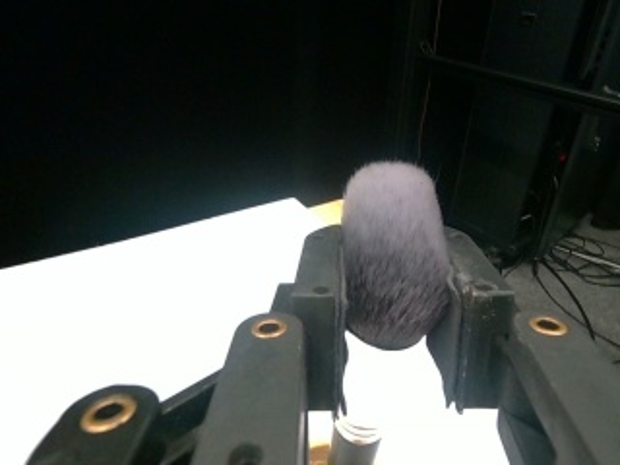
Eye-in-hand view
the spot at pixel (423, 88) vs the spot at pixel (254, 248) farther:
the spot at pixel (423, 88)
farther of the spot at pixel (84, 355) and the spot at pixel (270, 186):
the spot at pixel (270, 186)
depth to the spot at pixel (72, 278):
45.1 cm
